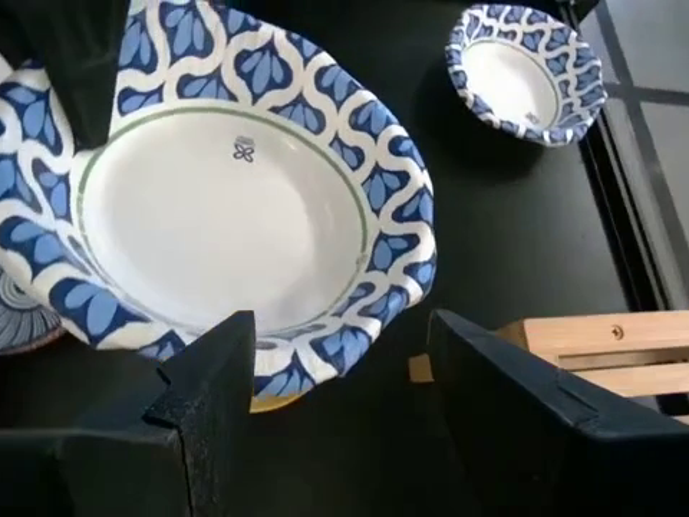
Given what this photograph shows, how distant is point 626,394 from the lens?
254 millimetres

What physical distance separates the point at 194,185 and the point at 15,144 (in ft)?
0.263

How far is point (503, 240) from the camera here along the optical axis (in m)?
0.476

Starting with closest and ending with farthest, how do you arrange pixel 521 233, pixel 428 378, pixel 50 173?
pixel 50 173 < pixel 428 378 < pixel 521 233

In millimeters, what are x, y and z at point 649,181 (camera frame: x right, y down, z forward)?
(1103, -279, 1760)

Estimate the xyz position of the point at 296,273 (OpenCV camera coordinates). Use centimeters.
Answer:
(-2.3, 0.7, 21.6)

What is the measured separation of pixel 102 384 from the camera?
341mm

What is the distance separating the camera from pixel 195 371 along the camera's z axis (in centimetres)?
7.3

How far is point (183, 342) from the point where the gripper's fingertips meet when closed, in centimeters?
5.9

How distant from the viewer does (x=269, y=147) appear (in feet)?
0.789

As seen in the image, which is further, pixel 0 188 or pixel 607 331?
pixel 607 331

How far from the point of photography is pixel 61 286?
0.420 ft

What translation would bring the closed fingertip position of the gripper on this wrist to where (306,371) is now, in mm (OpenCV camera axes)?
(-15, 18, 40)

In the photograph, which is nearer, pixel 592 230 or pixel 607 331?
pixel 607 331

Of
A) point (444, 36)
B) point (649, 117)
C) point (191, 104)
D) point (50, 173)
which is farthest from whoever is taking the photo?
point (649, 117)

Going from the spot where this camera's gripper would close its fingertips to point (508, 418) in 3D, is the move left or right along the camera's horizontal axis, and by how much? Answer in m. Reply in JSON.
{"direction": "right", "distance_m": 0.023}

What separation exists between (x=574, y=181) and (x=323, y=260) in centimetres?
40.9

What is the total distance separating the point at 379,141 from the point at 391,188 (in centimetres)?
2.5

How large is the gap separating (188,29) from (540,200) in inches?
16.02

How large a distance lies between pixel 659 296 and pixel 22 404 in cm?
57.1

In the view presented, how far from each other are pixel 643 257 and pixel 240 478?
0.438 m

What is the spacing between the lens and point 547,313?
46.0cm

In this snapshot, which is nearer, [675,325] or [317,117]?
[317,117]

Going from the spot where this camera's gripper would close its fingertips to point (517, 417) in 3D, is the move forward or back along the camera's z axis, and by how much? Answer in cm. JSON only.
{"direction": "back", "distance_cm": 3.8}

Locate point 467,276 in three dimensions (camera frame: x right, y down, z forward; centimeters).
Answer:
(11.5, 1.7, 45.2)

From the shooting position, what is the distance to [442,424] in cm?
39.8

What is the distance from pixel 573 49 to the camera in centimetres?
54.2
